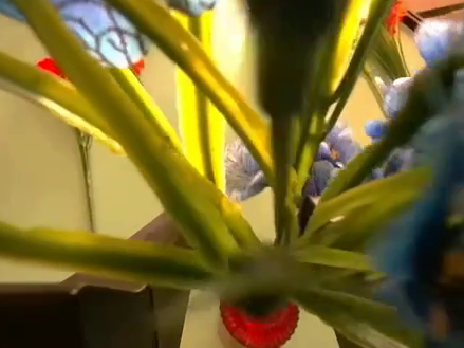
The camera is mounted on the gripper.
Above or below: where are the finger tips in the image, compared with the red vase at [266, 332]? In the image, the finger tips are above the red vase at [266, 332].
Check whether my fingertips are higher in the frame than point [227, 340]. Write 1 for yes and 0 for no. 1.
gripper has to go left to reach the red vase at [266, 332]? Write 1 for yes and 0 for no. 0
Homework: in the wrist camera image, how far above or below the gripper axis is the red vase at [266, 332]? In the eye-in-hand camera, the up/down gap between the gripper's aim and the red vase at [266, 332] is 140 mm down.
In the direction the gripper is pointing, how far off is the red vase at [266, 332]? The red vase at [266, 332] lies ahead of the gripper tips, along the gripper axis, by 80 mm.
